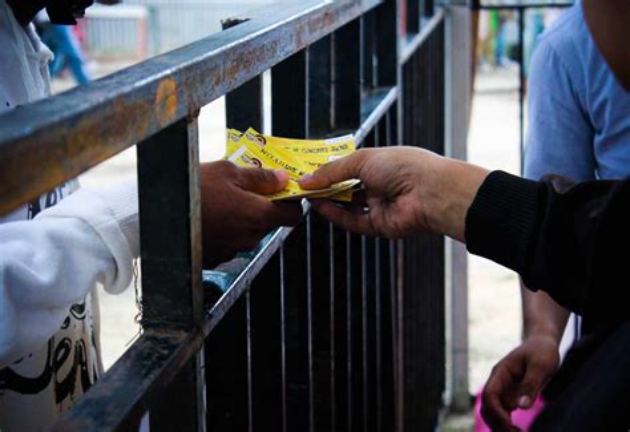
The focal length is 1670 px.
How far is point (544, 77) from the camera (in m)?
2.326
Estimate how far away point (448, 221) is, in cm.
181.3
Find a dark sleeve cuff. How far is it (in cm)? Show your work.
Position in the image: (503, 219)
Edges: (496, 261), (511, 174)
Apparent span = sqrt((511 - 496)**2 + (261 - 174)**2) = 88 px
Actual span ~ 9.0 cm
Distance from the camera = focal length * actual span / apparent span = 1670 * 9.0 / 88 = 170.8 cm
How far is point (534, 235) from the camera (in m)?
1.679
